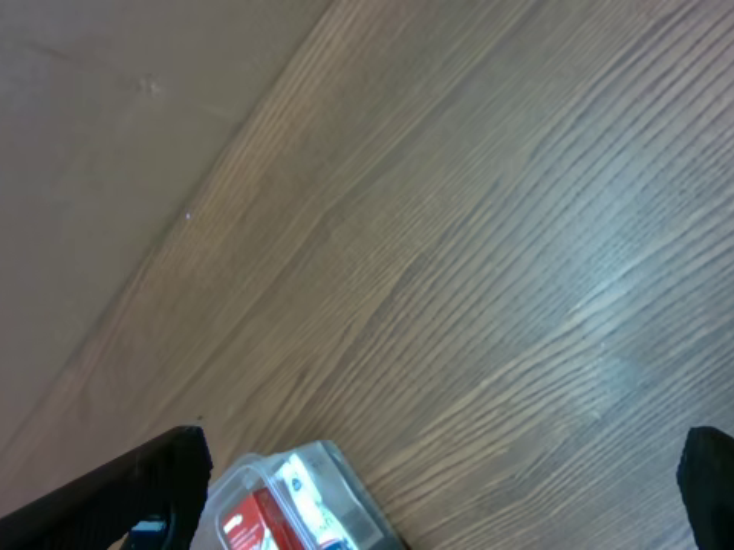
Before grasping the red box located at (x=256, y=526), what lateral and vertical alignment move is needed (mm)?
The move is 160 millimeters left and 308 millimeters down.

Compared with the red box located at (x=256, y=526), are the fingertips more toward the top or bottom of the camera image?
The fingertips are nearer the top of the camera image than the red box located at (x=256, y=526).

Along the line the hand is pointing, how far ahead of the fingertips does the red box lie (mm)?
226 millimeters.

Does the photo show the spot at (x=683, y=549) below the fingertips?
Yes.

